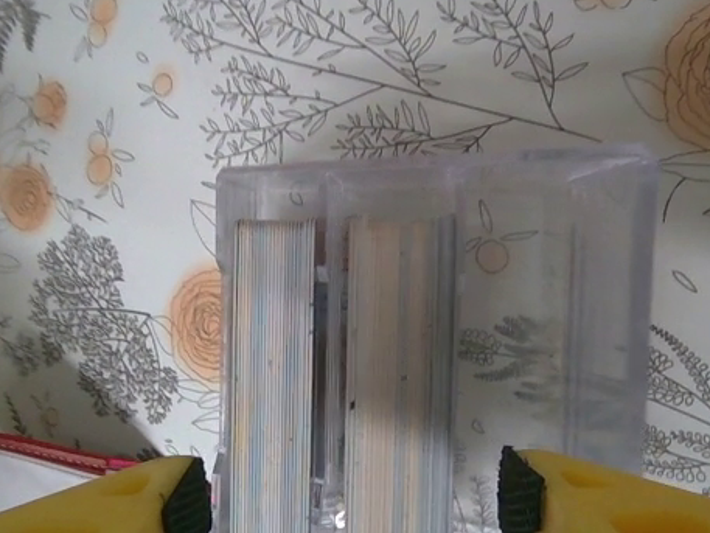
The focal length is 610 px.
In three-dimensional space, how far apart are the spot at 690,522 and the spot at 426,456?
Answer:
5.8 centimetres
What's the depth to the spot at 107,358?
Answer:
23.2 centimetres
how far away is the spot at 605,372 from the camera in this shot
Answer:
16.2 centimetres
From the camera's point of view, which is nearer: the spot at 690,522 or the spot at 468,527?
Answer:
The spot at 690,522
